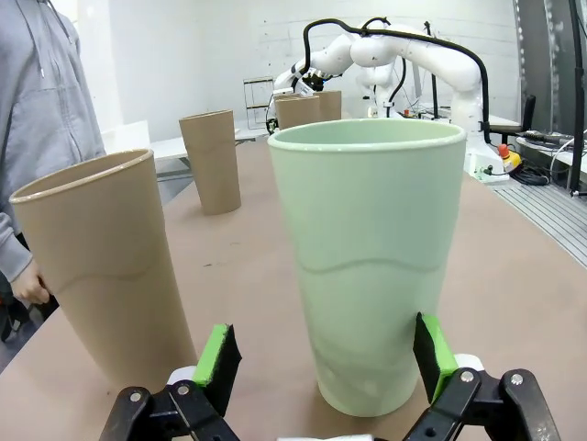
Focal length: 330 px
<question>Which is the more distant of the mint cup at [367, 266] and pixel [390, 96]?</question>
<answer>Pixel [390, 96] is farther.</answer>
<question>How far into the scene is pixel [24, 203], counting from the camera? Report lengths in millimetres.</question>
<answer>Approximately 116 millimetres.</answer>
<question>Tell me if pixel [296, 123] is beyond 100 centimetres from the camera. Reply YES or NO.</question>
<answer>NO</answer>
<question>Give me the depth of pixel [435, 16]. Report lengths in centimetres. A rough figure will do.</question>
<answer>Somewhere near 304 centimetres.</answer>
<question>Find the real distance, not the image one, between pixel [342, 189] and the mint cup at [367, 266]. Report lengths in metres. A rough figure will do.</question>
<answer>Just about 0.03 metres.</answer>
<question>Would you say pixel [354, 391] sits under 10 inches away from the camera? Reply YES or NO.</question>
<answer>YES</answer>
